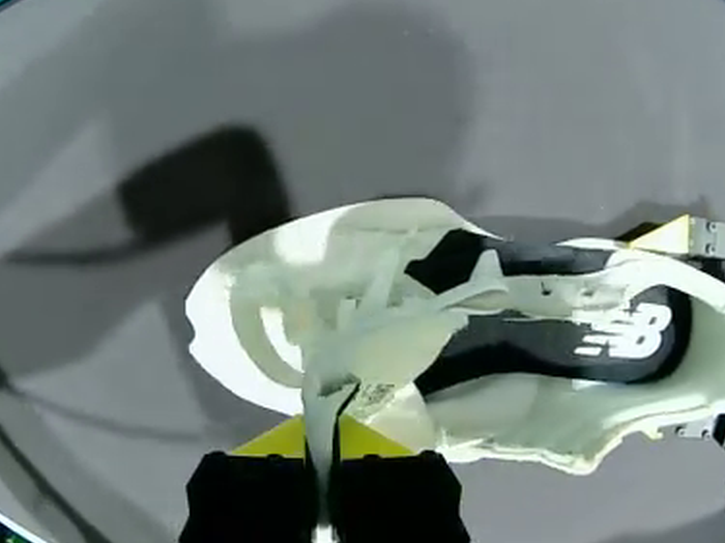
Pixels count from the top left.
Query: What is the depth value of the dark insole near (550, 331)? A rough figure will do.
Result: 19 cm
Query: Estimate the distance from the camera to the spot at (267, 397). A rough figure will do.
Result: 20 cm
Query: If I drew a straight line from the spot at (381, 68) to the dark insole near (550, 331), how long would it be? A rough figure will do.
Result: 17 cm
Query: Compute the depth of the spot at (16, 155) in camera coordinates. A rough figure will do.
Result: 24 cm
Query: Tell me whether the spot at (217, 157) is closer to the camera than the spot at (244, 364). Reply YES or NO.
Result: NO
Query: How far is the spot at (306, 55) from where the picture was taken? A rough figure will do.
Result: 21 cm
